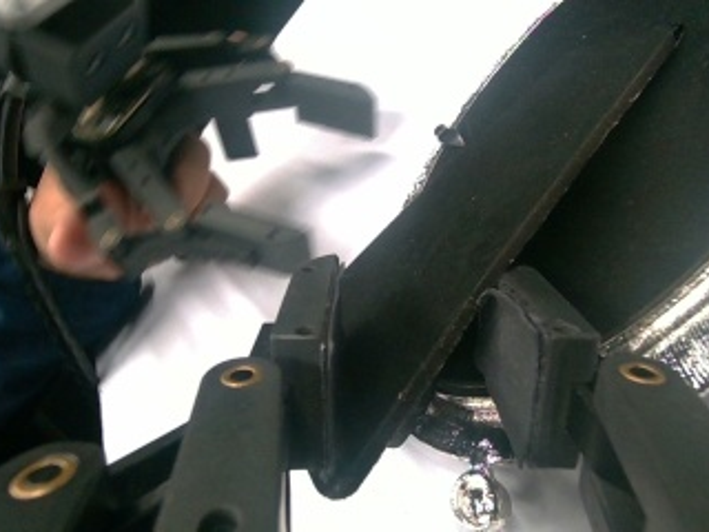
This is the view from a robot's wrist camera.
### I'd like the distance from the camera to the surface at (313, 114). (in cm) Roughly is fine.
Maybe 22 centimetres.

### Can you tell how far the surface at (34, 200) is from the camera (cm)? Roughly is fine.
24 centimetres.

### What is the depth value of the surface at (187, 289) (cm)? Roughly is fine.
Somewhere near 29 centimetres.

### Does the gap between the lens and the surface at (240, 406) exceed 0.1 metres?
no

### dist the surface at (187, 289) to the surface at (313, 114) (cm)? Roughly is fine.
Roughly 13 centimetres.

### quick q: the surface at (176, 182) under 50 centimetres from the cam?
yes

